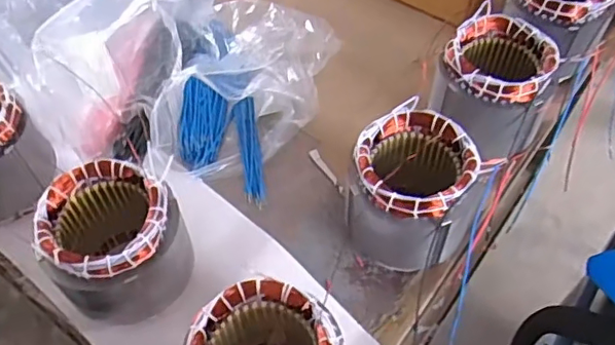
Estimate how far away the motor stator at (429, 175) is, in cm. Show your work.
Endpoints: (413, 96), (413, 271)
True size ≈ 21.8 cm
Apparent size = 271 - 96 = 175 px
Focal length ≈ 580 px
Distance from the camera = focal length * true size / apparent size = 580 * 21.8 / 175 = 72.3 cm
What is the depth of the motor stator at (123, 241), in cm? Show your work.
Endpoints: (113, 158), (113, 324)
True size ≈ 19.0 cm
Apparent size = 324 - 158 = 166 px
Distance from the camera = focal length * true size / apparent size = 580 * 19.0 / 166 = 66.4 cm
